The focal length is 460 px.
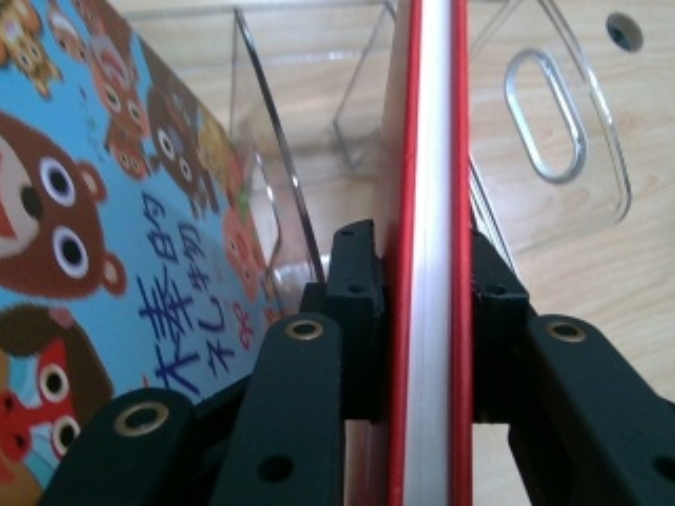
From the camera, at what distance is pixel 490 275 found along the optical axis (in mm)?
85

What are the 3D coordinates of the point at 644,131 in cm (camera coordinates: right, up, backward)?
(30.8, 12.2, -44.1)

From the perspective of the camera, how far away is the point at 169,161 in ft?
0.63

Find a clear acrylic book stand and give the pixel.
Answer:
[547,117]

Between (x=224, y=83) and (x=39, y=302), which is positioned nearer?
(x=39, y=302)

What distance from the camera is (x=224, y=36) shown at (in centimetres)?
22.6

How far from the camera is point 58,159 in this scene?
118 millimetres

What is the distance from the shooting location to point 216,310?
0.624ft

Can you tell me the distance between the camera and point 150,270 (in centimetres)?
14.7

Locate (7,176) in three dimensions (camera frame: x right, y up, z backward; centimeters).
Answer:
(-7.0, 1.6, -10.0)

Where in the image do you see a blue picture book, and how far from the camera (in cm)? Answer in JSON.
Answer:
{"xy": [41, 243], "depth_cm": 10.4}

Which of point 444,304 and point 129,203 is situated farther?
point 129,203

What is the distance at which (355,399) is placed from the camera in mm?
84

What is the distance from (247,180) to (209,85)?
2.81 inches

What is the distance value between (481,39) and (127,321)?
267 millimetres

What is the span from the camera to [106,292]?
0.397 ft

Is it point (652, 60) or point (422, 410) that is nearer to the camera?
point (422, 410)

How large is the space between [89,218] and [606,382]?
124 mm
